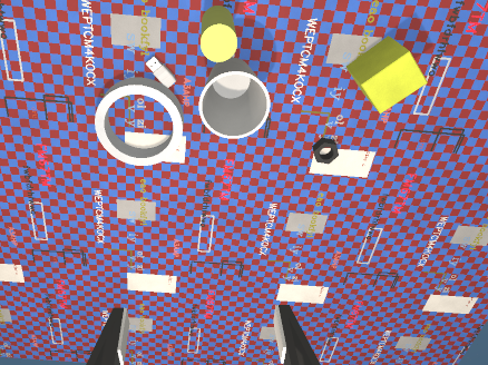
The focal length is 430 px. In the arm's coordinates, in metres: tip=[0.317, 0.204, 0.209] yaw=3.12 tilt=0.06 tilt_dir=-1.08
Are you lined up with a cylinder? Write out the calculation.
Cylinder: pixel (217, 35)
Spot straight below the gripper: (206, 54)
Error right in the image ≈ 0.010 m
Error up in the image ≈ 0.016 m
Image right, in the arm's axes = (cos(yaw), sin(yaw)) = (cos(3.12), sin(3.12)) = (-1.000, 0.022)
Image up, in the arm's axes = (-sin(yaw), cos(yaw)) = (-0.022, -1.000)
Move = error right · image right + error up · image up = 0.010 · (-1.000, 0.022) + 0.016 · (-0.022, -1.000) = (-0.010, -0.016) m
Goal = tip + move = (0.317, 0.204) + (-0.010, -0.016) = (0.307, 0.188) m
Length of the move = √((-0.010)² + (-0.016)²) = 0.019 m
Lined up (within 0.02 m)? 0.019 < 0.02, so yes
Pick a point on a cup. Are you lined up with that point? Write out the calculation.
Cup: pixel (233, 100)
Spot straight below the gripper: (206, 54)
Error right in the image ≈ 0.029 m
Error up in the image ≈ -0.069 m
Image right, in the arm's axes = (cos(yaw), sin(yaw)) = (cos(3.12), sin(3.12)) = (-1.000, 0.022)
Image up, in the arm's axes = (-sin(yaw), cos(yaw)) = (-0.022, -1.000)
Move = error right · image right + error up · image up = 0.029 · (-1.000, 0.022) + (-0.069) · (-0.022, -1.000) = (-0.027, 0.070) m
Goal = tip + move = (0.317, 0.204) + (-0.027, 0.070) = (0.290, 0.274) m
Length of the move = √((-0.027)² + 0.070²) = 0.075 m
Lined up (within 0.02 m)? 0.075 ≥ 0.02, so no
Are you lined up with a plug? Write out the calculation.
Plug: pixel (160, 71)
Spot straight below the gripper: (206, 54)
Error right in the image ≈ -0.048 m
Error up in the image ≈ -0.038 m
Image right, in the arm's axes = (cos(yaw), sin(yaw)) = (cos(3.12), sin(3.12)) = (-1.000, 0.022)
Image up, in the arm's axes = (-sin(yaw), cos(yaw)) = (-0.022, -1.000)
Move = error right · image right + error up · image up = -0.048 · (-1.000, 0.022) + (-0.038) · (-0.022, -1.000) = (0.049, 0.037) m
Goal = tip + move = (0.317, 0.204) + (0.049, 0.037) = (0.366, 0.241) m
Length of the move = √(0.049² + 0.037²) = 0.061 m
Lined up (within 0.02 m)? 0.061 ≥ 0.02, so no
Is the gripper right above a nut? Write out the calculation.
Nut: pixel (328, 156)
Spot straight below the gripper: (206, 54)
Error right in the image ≈ 0.142 m
Error up in the image ≈ -0.139 m
Image right, in the arm's axes = (cos(yaw), sin(yaw)) = (cos(3.12), sin(3.12)) = (-1.000, 0.022)
Image up, in the arm's axes = (-sin(yaw), cos(yaw)) = (-0.022, -1.000)
Move = error right · image right + error up · image up = 0.142 · (-1.000, 0.022) + (-0.139) · (-0.022, -1.000) = (-0.139, 0.142) m
Goal = tip + move = (0.317, 0.204) + (-0.139, 0.142) = (0.178, 0.346) m
Length of the move = √((-0.139)² + 0.142²) = 0.199 m
Lined up (within 0.02 m)? 0.199 ≥ 0.02, so no
